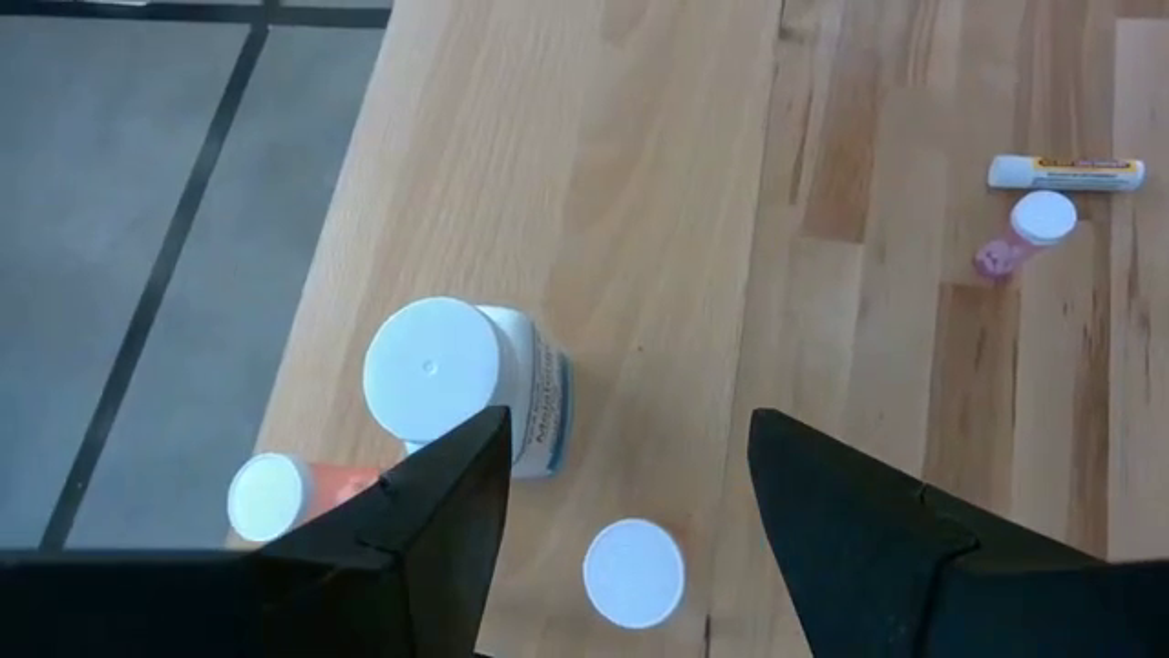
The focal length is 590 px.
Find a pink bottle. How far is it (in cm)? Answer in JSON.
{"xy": [1045, 209], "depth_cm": 29.5}
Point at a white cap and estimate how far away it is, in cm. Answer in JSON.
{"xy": [634, 567], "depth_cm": 15.0}
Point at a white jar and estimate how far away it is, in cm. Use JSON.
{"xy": [461, 357], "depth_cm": 15.3}
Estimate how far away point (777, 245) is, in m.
0.381
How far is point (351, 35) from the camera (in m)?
1.681
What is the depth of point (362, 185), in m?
0.279
